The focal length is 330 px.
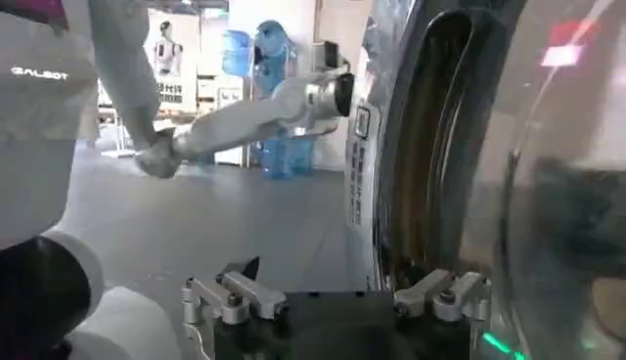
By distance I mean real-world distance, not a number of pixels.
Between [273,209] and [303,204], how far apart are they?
0.25m

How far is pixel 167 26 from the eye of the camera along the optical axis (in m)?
3.37

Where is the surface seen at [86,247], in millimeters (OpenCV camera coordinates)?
(-326, 87, 454)

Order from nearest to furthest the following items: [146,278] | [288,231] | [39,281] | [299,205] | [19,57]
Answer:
[19,57] → [39,281] → [146,278] → [288,231] → [299,205]

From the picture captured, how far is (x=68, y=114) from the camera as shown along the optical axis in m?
0.33

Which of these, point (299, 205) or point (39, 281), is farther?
point (299, 205)

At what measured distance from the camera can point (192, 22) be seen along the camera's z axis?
3462mm

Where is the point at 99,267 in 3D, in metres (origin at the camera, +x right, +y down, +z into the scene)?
(-0.308, 0.114, 0.454)

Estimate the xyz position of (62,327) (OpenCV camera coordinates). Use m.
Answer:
(-0.323, 0.178, 0.407)

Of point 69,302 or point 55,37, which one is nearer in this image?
point 55,37

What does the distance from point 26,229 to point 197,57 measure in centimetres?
364.1

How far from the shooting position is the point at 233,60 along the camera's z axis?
328.7cm

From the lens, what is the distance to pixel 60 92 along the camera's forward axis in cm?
31.3

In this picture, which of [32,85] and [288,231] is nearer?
[32,85]

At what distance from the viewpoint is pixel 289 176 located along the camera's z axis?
3130mm

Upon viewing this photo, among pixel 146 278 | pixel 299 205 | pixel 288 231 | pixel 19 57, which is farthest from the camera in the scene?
pixel 299 205

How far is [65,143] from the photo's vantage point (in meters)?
0.35

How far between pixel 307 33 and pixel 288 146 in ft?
4.37

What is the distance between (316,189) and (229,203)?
85.8 centimetres

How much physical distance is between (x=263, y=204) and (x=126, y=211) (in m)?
0.82

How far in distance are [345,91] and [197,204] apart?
6.010 ft

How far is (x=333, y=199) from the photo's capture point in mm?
2553

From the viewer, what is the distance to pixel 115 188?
237.0 centimetres
